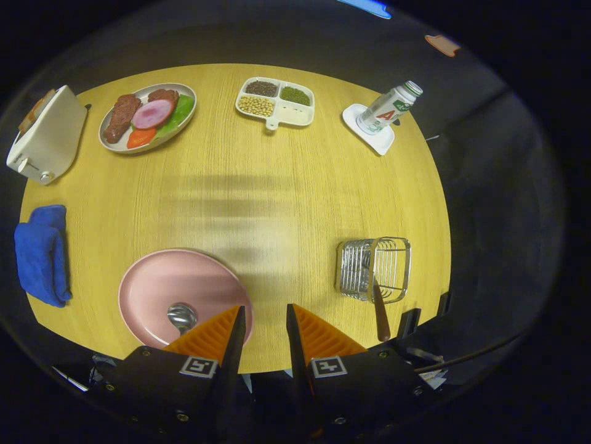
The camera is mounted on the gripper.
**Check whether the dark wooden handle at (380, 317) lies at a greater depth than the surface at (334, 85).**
no

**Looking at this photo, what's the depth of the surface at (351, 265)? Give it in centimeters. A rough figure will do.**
29 centimeters

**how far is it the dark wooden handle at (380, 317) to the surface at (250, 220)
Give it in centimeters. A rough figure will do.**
24 centimeters

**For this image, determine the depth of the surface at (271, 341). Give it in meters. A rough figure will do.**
0.26 meters

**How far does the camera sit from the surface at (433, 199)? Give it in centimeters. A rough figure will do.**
45 centimeters

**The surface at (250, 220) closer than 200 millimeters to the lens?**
no

